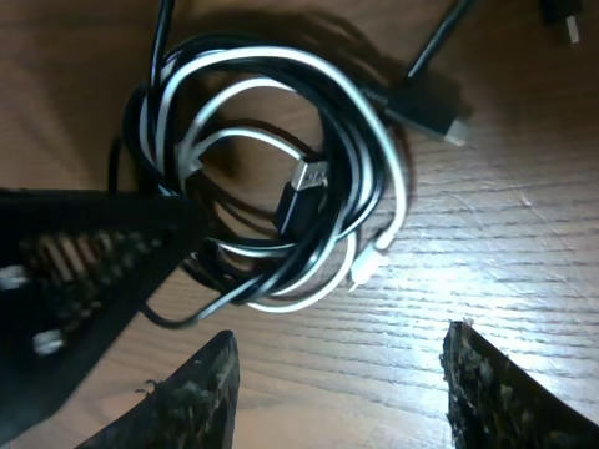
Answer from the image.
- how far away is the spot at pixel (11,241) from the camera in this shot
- 11.2 centimeters
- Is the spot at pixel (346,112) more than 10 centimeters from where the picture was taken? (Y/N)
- Y
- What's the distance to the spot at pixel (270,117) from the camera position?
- 16.0 centimeters
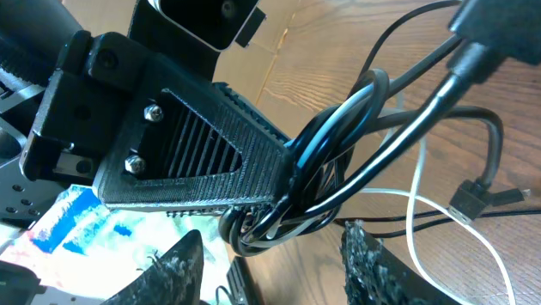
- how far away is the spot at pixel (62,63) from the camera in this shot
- 10.4 centimeters
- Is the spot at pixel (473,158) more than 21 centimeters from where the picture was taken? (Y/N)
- Y
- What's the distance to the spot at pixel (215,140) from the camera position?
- 9.4 centimeters
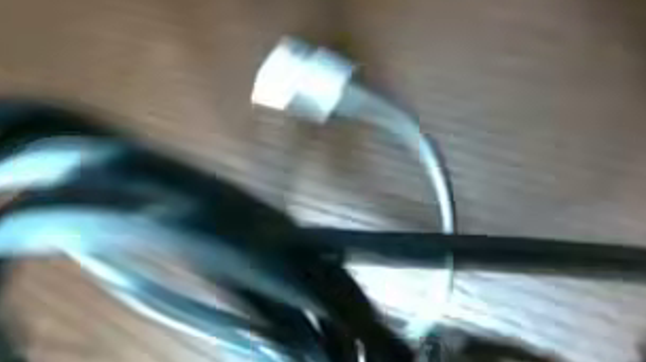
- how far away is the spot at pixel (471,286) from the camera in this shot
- 21.3 centimeters
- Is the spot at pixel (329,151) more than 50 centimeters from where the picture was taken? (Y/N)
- N
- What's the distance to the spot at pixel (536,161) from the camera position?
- 19.9 centimeters
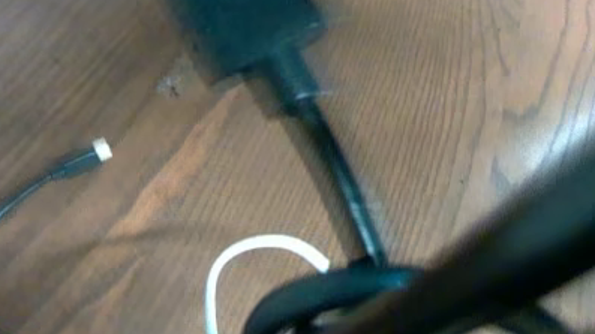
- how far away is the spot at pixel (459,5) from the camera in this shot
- 46.2 centimeters
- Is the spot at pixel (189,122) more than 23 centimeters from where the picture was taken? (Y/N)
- Y
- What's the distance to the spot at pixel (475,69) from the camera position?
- 41.9 centimeters
